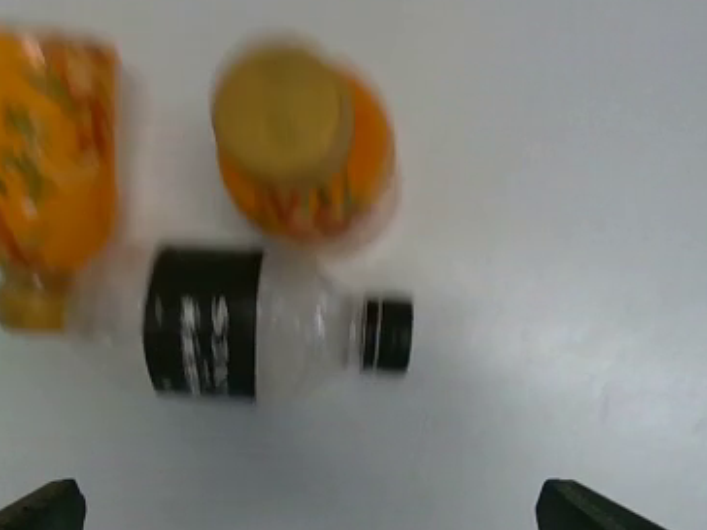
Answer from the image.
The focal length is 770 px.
In camera coordinates, the black cap at pixel column 389, row 315 has a depth of 29.3 centimetres.
The width of the tan cap at pixel column 280, row 101 is 3.9 centimetres.
Edge to edge, the black cap at pixel column 389, row 315 spans 1.9 centimetres.
The estimate for the length of the black cap at pixel column 389, row 315 is 2.9 centimetres.
Relative to the camera, the tan cap at pixel column 280, row 101 sits at a depth of 21.3 centimetres.
